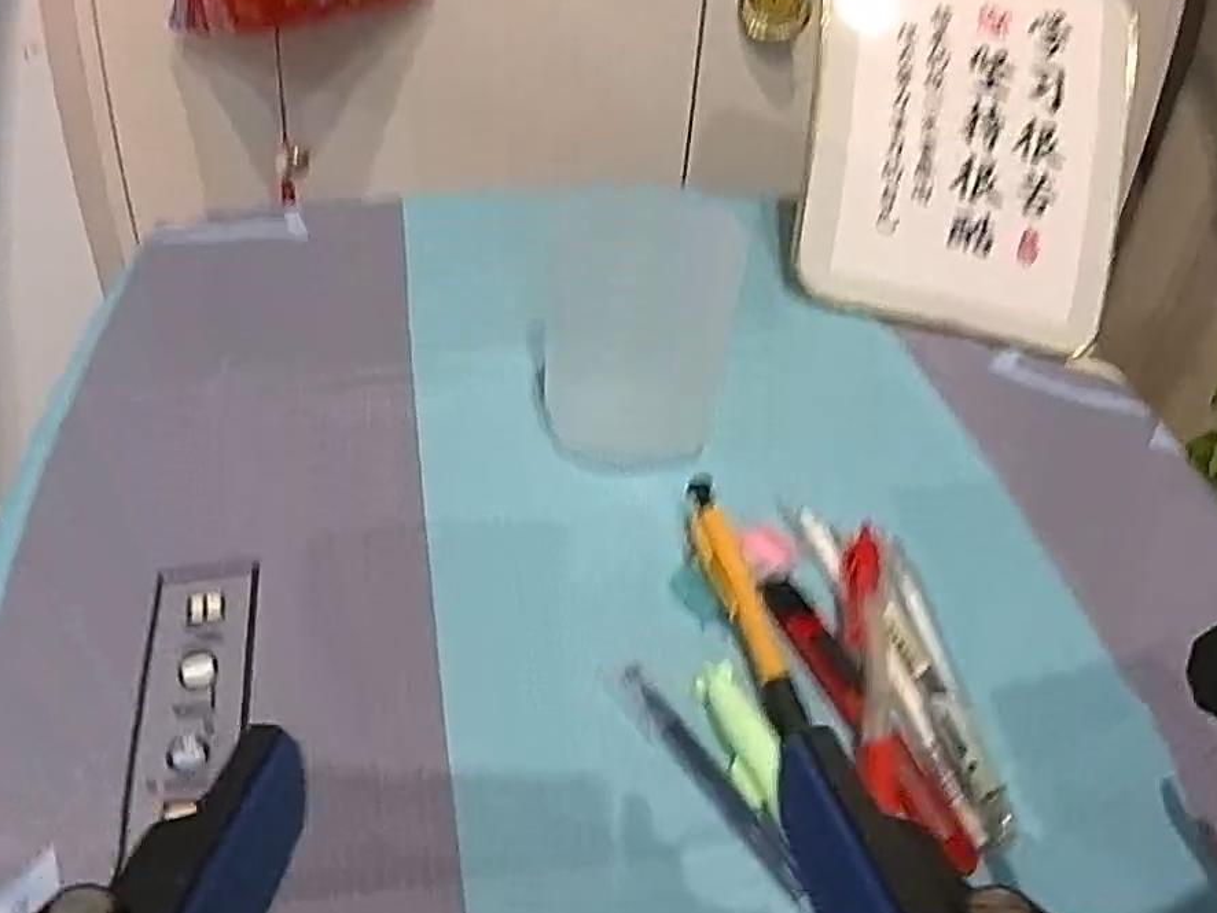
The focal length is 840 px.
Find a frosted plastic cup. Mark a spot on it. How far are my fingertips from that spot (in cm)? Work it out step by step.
Where the fingertips would meet: at (552, 742), depth ≈ 13.1 cm
Frosted plastic cup: at (651, 268), depth ≈ 26.8 cm
Ahead = object depth - fingertip depth = 26.8 - 13.1 = 13.7 cm
Right of the fingertips ≈ 3.2 cm
Down from the fingertips ≈ -11.9 cm
Distance = √(ahead² + right² + down²) = √(13.7² + 3.2² + (-11.9)²) = 18.4 cm
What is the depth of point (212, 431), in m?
0.340
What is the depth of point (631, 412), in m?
0.313
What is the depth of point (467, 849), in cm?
22.1
